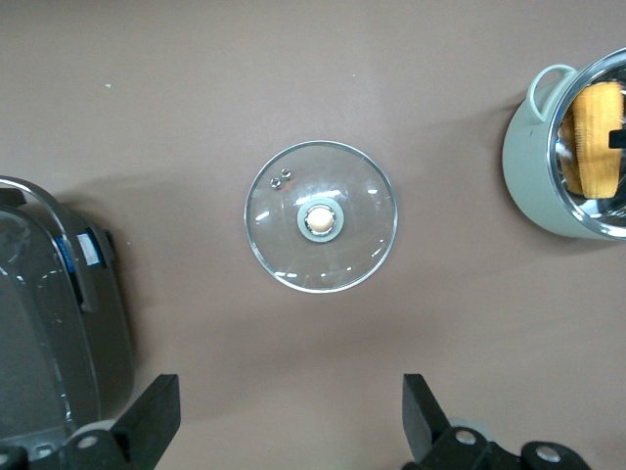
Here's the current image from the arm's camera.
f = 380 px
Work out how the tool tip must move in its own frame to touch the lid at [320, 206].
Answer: right 2 cm; up 8 cm; forward 43 cm
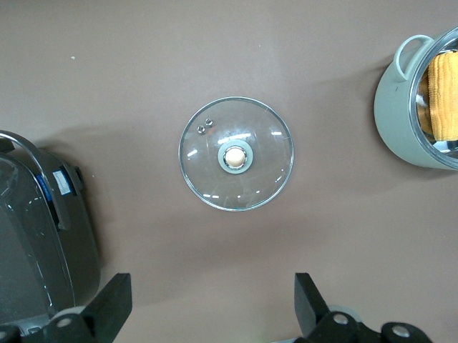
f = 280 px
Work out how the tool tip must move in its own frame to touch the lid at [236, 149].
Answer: right 2 cm; up 8 cm; forward 40 cm
